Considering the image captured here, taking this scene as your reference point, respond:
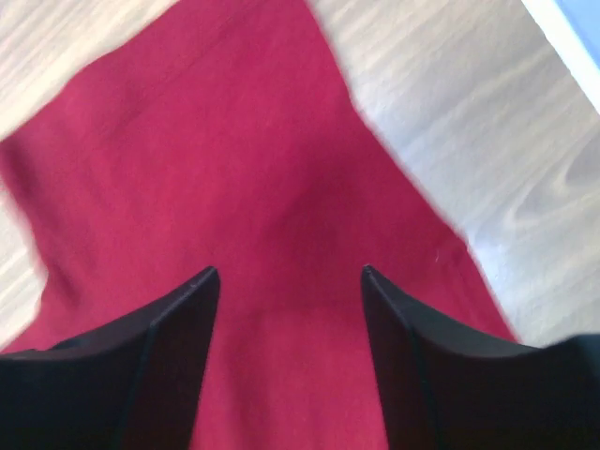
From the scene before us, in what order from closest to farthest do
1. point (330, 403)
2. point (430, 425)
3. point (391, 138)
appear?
point (430, 425)
point (391, 138)
point (330, 403)

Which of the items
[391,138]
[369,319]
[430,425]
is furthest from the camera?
[391,138]

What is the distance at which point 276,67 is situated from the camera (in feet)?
0.584

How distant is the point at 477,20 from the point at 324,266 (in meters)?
0.136

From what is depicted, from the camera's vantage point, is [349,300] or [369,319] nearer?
[369,319]

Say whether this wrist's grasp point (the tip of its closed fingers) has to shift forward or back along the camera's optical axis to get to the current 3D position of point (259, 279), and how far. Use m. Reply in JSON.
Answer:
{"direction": "forward", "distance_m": 0.043}

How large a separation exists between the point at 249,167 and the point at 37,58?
0.408 feet

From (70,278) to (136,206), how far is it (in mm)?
58

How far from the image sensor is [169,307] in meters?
0.102

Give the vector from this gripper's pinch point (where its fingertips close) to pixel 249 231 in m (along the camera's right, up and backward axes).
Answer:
(-0.021, 0.018, -0.040)

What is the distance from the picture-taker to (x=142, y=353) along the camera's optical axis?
7.9cm

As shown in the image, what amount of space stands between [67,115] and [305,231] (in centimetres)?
13.9

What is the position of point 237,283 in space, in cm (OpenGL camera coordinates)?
(-3.4, -3.0, -19.4)

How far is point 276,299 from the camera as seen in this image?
0.193m

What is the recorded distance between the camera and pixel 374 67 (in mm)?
174

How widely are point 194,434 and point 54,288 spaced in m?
0.114

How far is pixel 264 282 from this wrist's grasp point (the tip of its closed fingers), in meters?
0.046

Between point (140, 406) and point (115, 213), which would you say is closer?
point (140, 406)

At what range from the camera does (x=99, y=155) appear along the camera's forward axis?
0.192m

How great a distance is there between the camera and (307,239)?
187mm

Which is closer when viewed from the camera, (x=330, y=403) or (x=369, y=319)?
(x=369, y=319)

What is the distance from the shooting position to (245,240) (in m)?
0.190

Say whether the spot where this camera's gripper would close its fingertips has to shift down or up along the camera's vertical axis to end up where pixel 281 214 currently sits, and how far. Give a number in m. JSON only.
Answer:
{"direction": "up", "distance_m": 0.026}

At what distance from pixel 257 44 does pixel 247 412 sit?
0.633 ft

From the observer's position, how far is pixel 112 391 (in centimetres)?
6.7

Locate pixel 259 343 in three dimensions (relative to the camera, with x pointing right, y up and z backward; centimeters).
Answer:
(-2.3, -6.2, -19.7)

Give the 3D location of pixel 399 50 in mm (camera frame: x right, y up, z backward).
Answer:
(46, 83, -171)
